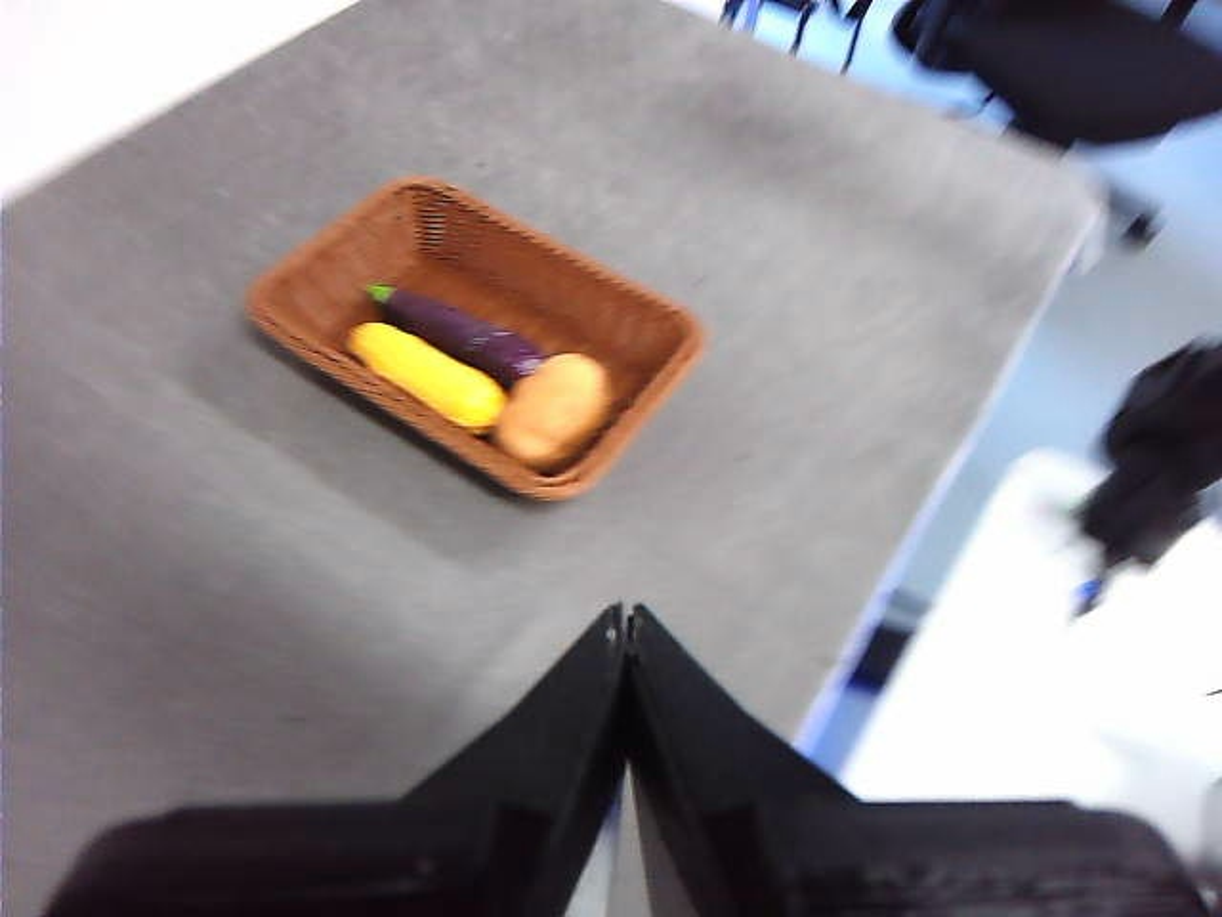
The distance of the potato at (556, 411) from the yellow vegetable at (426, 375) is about 98 millimeters.
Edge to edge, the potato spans 60 millimeters.
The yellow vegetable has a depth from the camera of 601 millimeters.
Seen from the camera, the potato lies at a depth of 579 millimeters.
